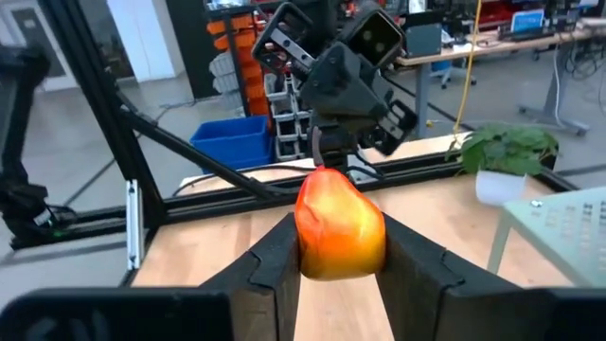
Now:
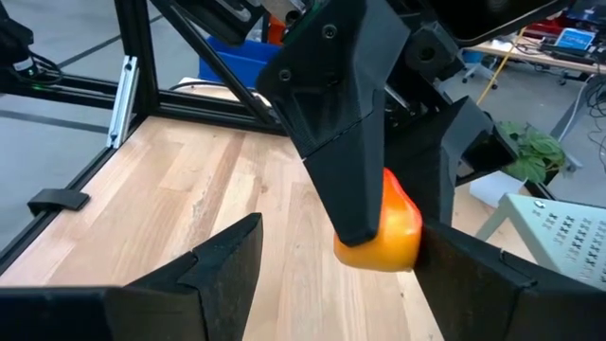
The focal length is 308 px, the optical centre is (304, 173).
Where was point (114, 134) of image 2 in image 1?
[132, 255]
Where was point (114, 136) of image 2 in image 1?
[133, 258]
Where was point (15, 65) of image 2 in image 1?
[36, 220]
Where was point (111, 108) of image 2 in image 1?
[125, 231]
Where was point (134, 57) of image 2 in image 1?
[134, 179]
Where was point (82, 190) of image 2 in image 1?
hidden
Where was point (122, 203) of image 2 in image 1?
hidden
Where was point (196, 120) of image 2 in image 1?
[204, 216]
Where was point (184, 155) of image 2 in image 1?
[201, 254]
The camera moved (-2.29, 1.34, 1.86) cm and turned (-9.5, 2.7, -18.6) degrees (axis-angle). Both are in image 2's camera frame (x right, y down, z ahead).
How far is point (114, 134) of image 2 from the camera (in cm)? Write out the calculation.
In image 1: (132, 255)
Lens distortion: small
With the camera's turn undone = (132, 255) rotated by (9.5, -2.7, 18.6) degrees = (106, 143)
Parallax in y = 143 − 134 = 9 px, too small to triangulate
Depth ≈ 47.7 cm
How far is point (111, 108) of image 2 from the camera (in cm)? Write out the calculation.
In image 1: (125, 231)
Lens distortion: small
With the camera's turn undone = (125, 231) rotated by (9.5, -2.7, 18.6) degrees = (104, 117)
Parallax in y = 117 − 108 = 9 px, too small to triangulate
Depth ≈ 53.5 cm
